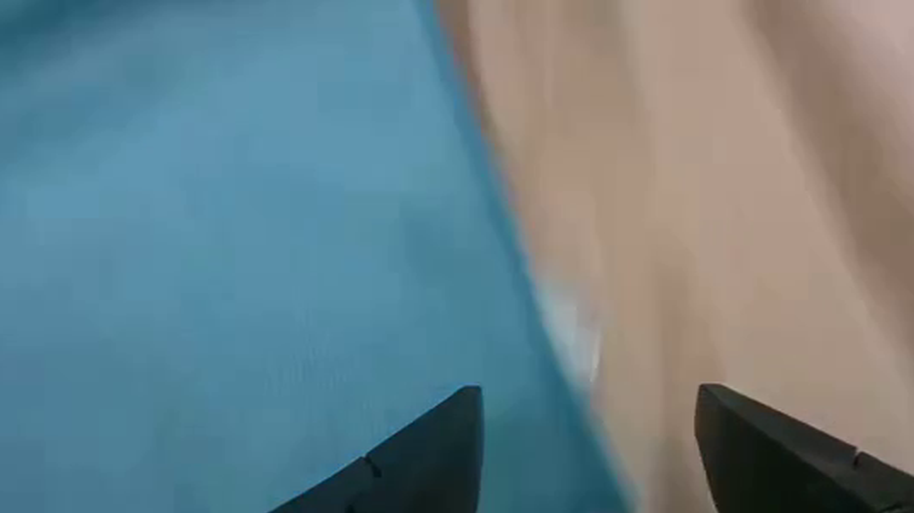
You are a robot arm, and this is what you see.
gripper centering move for the blue towel near (260, 287) (millimetres; use signs: + is left and up) = [75, 16]
forward reach from fingertips to the blue towel near (260, 287) (millimetres) = 25
